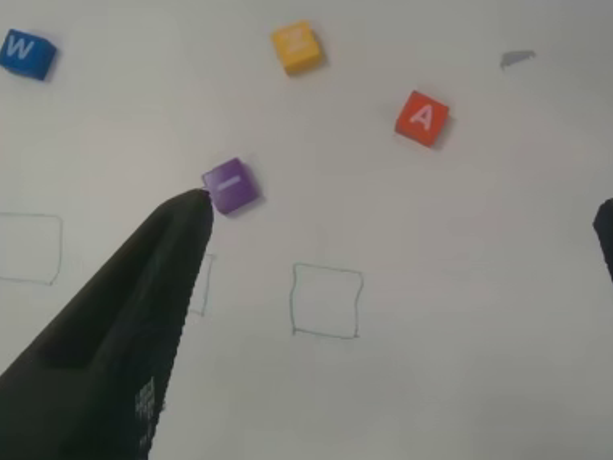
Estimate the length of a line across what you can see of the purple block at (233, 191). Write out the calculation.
Real span: about 3.2 cm
Edge pixels: (220, 166), (241, 207)
Apparent span = sqrt((241 - 220)^2 + (207 - 166)^2) = 46 px
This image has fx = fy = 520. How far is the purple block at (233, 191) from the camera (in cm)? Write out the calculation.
Distance from the camera = focal length * real span / apparent span = 520 * 3.2 / 46 = 36.2 cm
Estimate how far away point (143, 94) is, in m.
0.400
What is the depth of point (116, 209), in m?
0.386
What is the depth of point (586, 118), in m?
0.394
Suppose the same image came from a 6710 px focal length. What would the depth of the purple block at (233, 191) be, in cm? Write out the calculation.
Distance from the camera = focal length * real span / apparent span = 6710 * 3.2 / 46 = 466.8 cm
